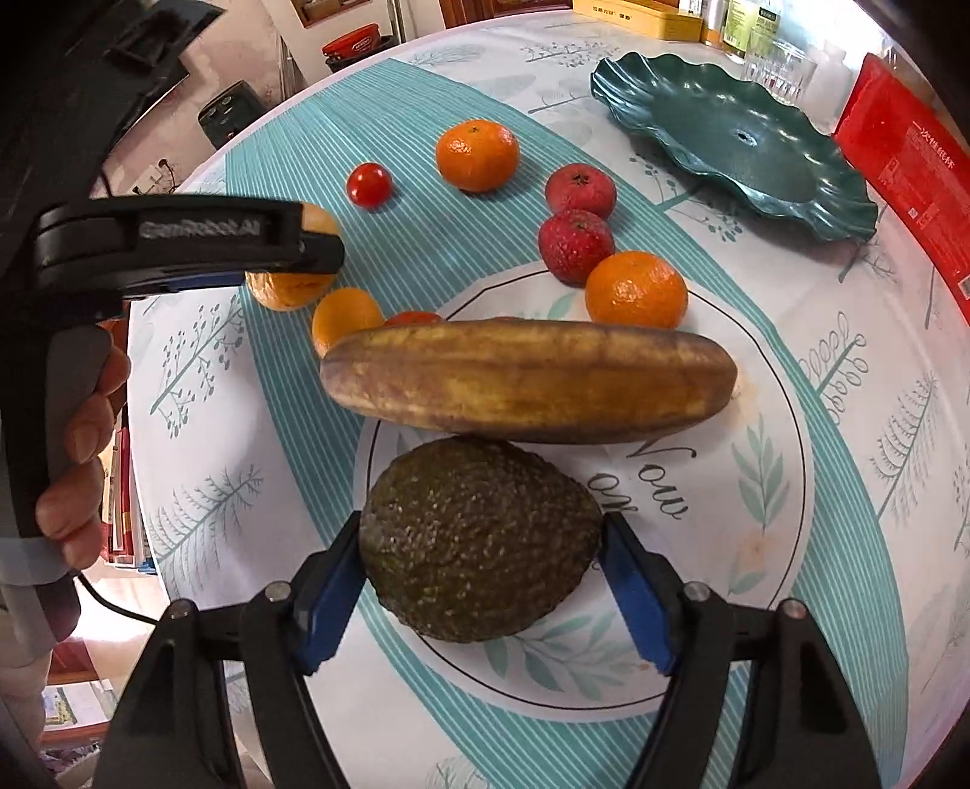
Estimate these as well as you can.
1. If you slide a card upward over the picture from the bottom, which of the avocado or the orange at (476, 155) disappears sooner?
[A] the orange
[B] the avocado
B
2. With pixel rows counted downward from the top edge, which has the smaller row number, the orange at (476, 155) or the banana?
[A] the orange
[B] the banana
A
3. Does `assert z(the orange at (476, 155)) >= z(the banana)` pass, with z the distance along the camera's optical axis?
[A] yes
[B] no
A
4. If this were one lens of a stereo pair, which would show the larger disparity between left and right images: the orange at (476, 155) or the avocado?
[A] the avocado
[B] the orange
A
